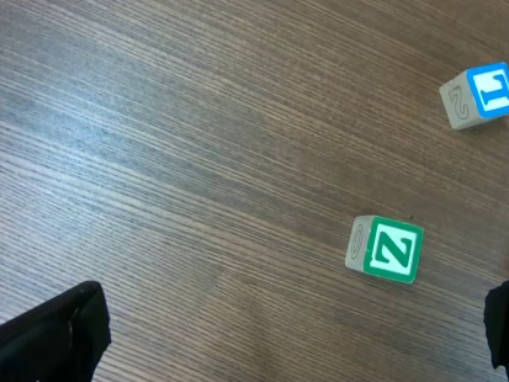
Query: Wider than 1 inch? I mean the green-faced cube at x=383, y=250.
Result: Yes
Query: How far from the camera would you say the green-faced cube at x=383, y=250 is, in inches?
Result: 8.2 inches
